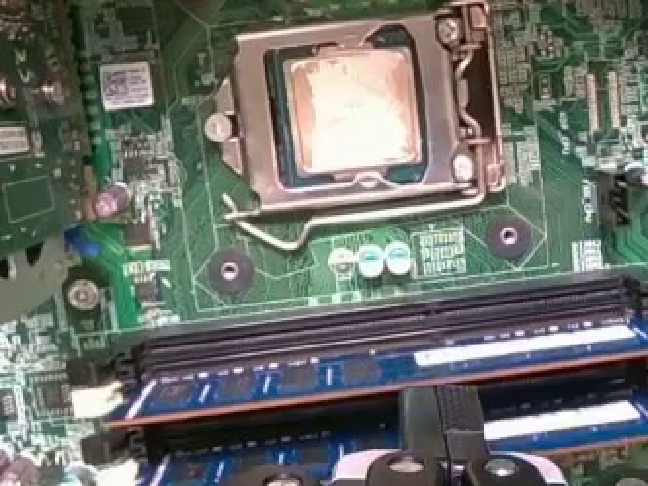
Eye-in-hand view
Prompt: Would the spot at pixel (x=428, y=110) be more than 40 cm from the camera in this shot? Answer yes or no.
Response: No.

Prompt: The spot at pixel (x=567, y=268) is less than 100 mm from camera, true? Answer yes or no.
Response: No.

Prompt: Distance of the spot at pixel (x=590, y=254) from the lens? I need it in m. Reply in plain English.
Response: Along the camera's viewing axis, the spot at pixel (x=590, y=254) is 0.206 m out.

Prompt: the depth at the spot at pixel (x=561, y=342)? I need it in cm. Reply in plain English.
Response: Relative to the camera, the spot at pixel (x=561, y=342) sits at a depth of 18.8 cm.

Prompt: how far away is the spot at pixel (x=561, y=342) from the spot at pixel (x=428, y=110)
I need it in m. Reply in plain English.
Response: The segment joining the spot at pixel (x=428, y=110) and the spot at pixel (x=561, y=342) has a length of 0.067 m.

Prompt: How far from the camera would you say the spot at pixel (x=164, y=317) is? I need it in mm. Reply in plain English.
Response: The spot at pixel (x=164, y=317) sits 210 mm from the camera.

